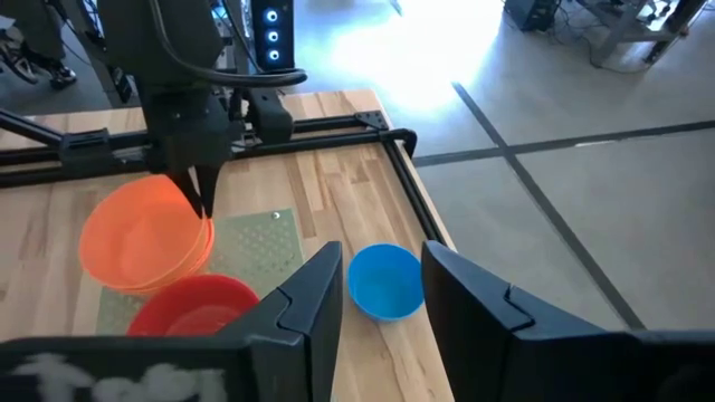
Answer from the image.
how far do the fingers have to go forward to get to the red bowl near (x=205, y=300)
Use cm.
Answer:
Close to 21.0 cm.
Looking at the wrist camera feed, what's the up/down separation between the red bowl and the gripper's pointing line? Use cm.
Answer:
About 16.8 cm down.
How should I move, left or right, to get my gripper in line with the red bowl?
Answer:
Left, judging by the image.
